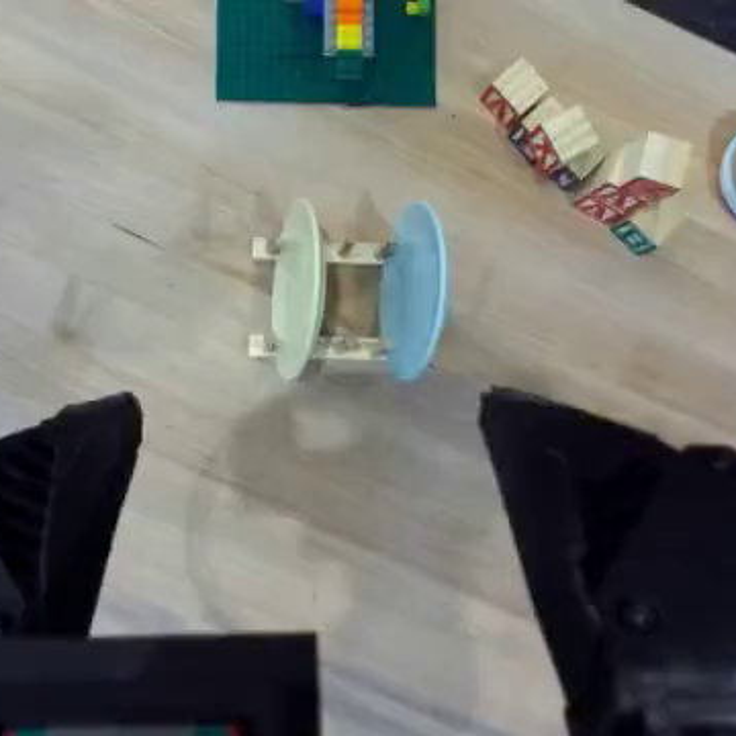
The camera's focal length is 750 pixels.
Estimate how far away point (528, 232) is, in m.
0.548
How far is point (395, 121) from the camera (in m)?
0.546
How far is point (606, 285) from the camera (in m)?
0.549
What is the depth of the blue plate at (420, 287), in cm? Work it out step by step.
Physical size ≈ 11.0 cm
Opposite edges: (408, 380), (421, 200)
Size in pixels = √((421 − 408)² + (380 − 200)²) = 180 px
Depth = focal length × physical size / size in pixels = 750 × 11.0 / 180 = 45.8 cm
